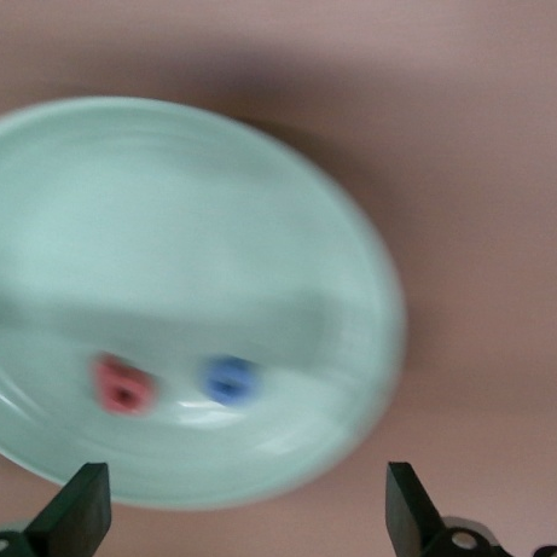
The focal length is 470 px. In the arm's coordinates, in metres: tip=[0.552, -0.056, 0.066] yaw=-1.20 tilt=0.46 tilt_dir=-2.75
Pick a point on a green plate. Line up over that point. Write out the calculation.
Green plate: pixel (148, 232)
Where the gripper would land: (255, 348)
Gap right in the picture ≈ -0.042 m
Gap up in the picture ≈ 0.060 m
Picture right, in the arm's axes = (cos(yaw), sin(yaw)) = (cos(-1.20), sin(-1.20)) = (0.362, -0.932)
Picture up, in the arm's axes = (-sin(yaw), cos(yaw)) = (0.932, 0.362)
Move = gap right × picture right + gap up × picture up = -0.042 × (0.362, -0.932) + 0.060 × (0.932, 0.362) = (0.041, 0.061) m
New position = tip + move = (0.552, -0.056) + (0.041, 0.061) = (0.593, 0.005) m
Distance to move = √(0.041² + 0.061²) = 0.073 m
Lined up before the move (within 0.02 m)? 0.073 ≥ 0.02, so no
